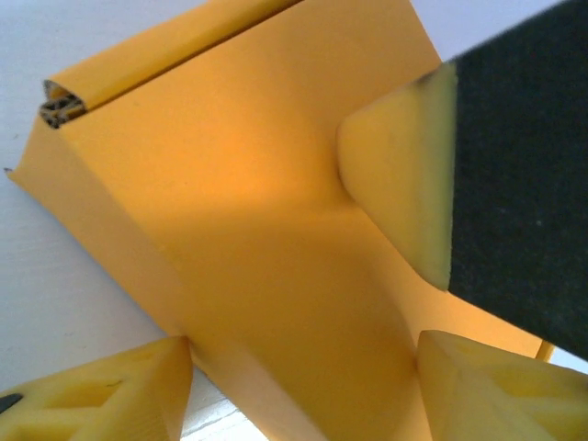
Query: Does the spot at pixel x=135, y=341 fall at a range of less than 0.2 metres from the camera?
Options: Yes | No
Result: Yes
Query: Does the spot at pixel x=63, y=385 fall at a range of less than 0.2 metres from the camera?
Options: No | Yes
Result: Yes
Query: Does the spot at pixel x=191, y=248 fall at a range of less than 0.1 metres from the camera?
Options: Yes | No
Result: Yes
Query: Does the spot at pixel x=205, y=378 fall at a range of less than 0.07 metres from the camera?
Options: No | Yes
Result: No
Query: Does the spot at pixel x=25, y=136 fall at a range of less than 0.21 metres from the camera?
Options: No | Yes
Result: Yes
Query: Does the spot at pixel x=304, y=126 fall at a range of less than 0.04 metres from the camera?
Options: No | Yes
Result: No
